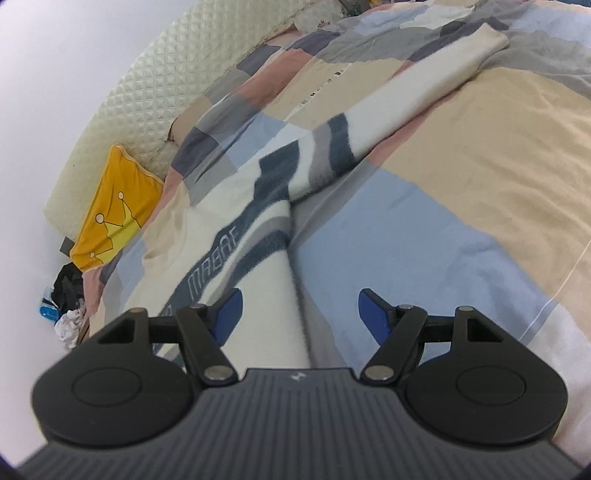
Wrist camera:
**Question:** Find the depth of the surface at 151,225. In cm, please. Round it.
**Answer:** It's about 81 cm away.

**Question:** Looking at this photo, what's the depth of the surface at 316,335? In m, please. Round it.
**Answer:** Around 0.24 m.

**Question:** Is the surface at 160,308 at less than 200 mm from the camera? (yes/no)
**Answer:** No

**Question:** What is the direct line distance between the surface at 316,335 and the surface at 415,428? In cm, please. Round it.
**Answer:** 21 cm or so.

